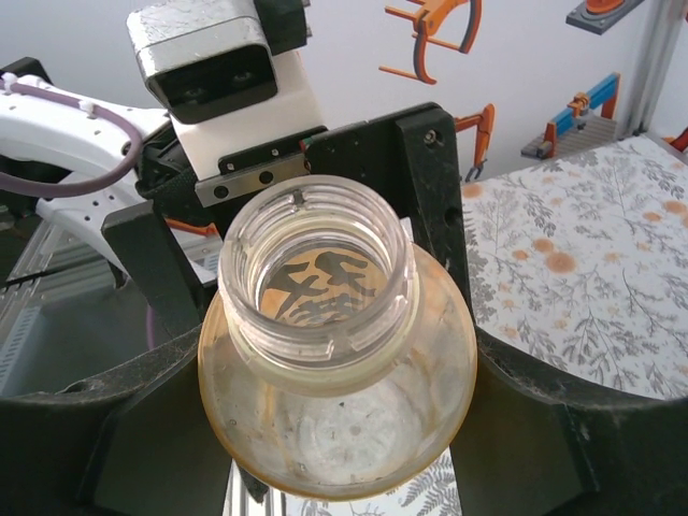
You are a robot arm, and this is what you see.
pixel (462, 362) depth from viewpoint = 0.096 m
pixel (320, 445) distance from lens = 0.091 m
point-to-point distance pixel (110, 390)–pixel (462, 362) = 0.071 m
est. distance pixel (141, 28) to pixel (320, 445) = 0.134 m
depth order pixel (110, 390) vs pixel (548, 269) - farther = pixel (548, 269)
pixel (145, 344) minus pixel (325, 339) depth = 0.604 m
